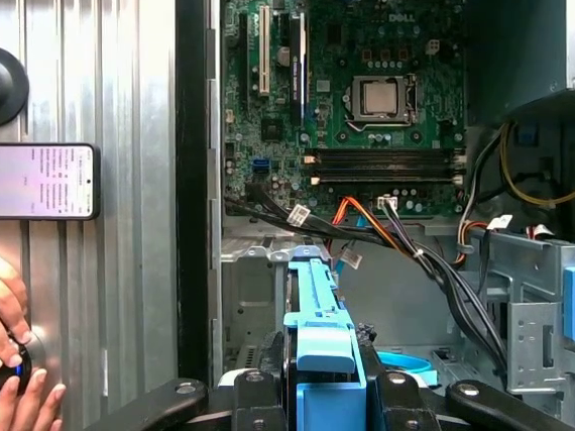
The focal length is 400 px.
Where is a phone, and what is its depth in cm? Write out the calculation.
Position in the image: (21, 181)
Opposite edges: (35, 143), (35, 219)
Apparent span = 219 - 143 = 76 px
Actual span: about 7.8 cm
Distance = focal length * actual span / apparent span = 400 * 7.8 / 76 = 41.1 cm
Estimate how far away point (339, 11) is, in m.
0.404
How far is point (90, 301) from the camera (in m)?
0.420
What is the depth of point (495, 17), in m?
0.356
